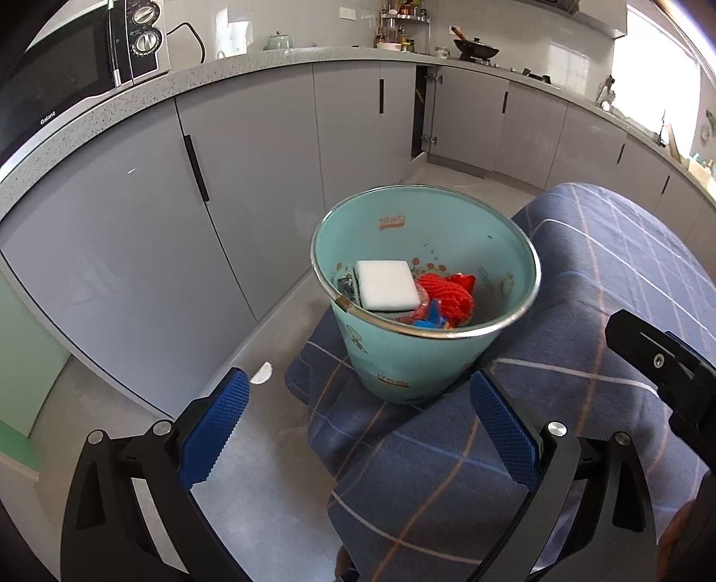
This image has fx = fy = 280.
Query: Of the white sponge block and the teal bin, which has the smaller depth? Return JSON.
Result: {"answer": "white sponge block"}
Query: With the gripper opened to 10 cm, will the white sponge block fit between the fingers? Return JSON.
Result: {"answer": true}
Query: Quick check: how far is the teal bin @ 441,231 from the white sponge block @ 386,285 in centimeters? Return JSON.
Result: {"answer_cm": 14.3}
